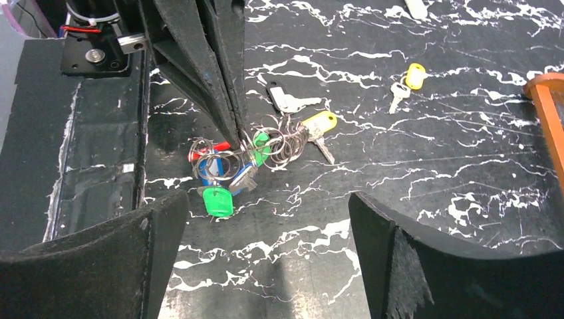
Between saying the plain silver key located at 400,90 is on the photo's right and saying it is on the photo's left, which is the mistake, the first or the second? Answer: The second.
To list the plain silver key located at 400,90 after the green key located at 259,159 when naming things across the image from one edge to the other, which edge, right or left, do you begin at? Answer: Left.
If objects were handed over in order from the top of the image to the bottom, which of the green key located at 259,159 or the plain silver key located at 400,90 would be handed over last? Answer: The green key.
